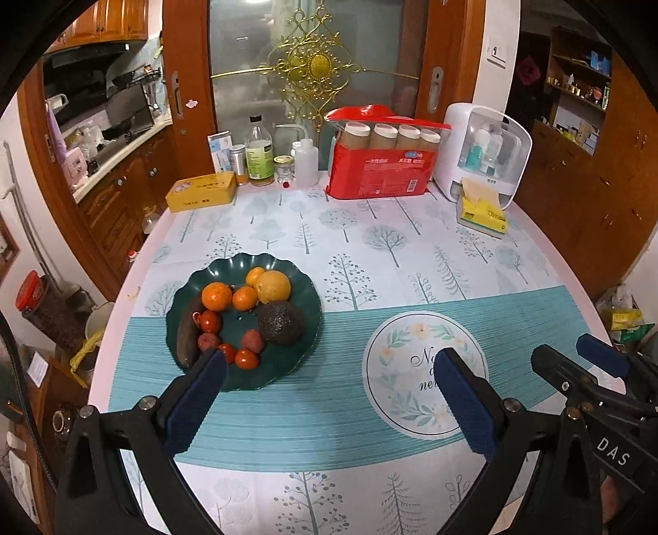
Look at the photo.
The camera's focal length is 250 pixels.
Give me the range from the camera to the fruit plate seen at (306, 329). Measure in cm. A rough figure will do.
35 cm
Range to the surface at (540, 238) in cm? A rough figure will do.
57 cm
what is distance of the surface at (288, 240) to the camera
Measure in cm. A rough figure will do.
49 cm
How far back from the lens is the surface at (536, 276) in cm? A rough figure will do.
46 cm
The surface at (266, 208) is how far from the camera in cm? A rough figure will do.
57 cm
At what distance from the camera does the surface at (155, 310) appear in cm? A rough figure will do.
37 cm
